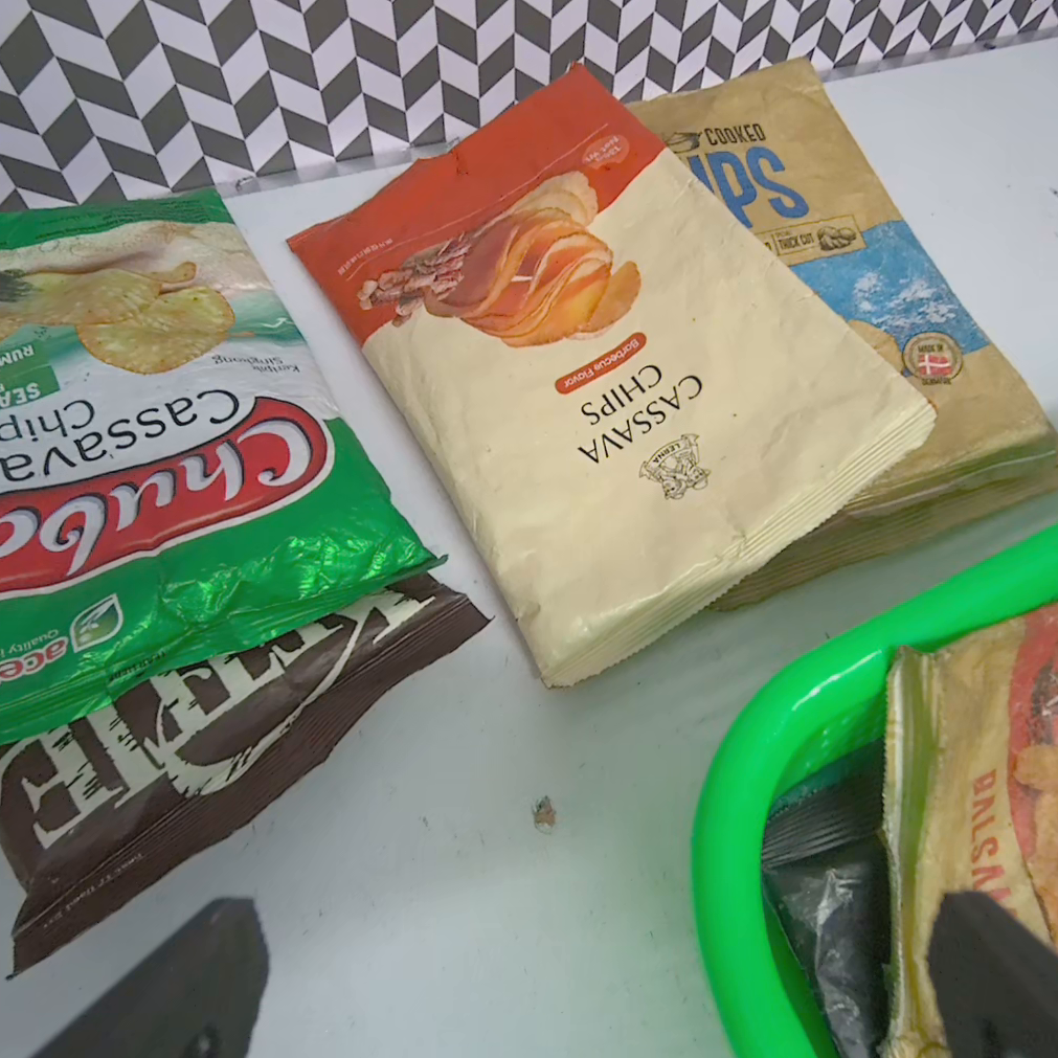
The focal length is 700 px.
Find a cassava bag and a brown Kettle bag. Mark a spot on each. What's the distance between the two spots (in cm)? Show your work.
Cassava bag: at (609, 429), depth ≈ 32.4 cm
Brown Kettle bag: at (197, 764), depth ≈ 24.3 cm
Difference across the image ≈ 18.9 cm
Depth difference = 32.4 − 24.3 = 8.1 cm
Distance = √(difference across the image² + depth difference²) = √(18.9² + 8.1²) = 20.6 cm
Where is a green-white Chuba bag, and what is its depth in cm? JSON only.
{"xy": [88, 481], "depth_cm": 27.4}
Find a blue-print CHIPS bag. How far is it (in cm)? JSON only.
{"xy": [901, 299], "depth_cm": 37.7}
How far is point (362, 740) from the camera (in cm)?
28.3
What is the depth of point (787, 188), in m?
0.406
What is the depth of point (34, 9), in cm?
34.9
